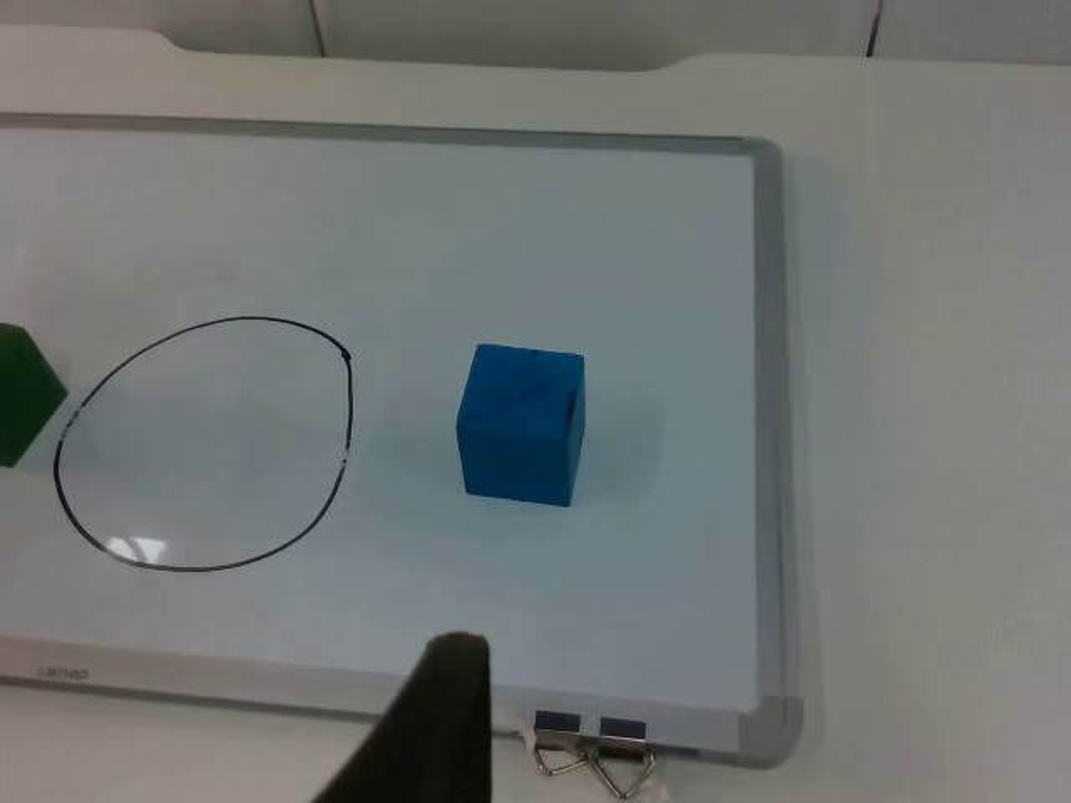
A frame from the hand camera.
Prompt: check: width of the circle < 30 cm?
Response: yes

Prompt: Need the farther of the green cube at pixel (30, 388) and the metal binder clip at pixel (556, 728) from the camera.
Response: the green cube

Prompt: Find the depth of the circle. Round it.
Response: 49 cm

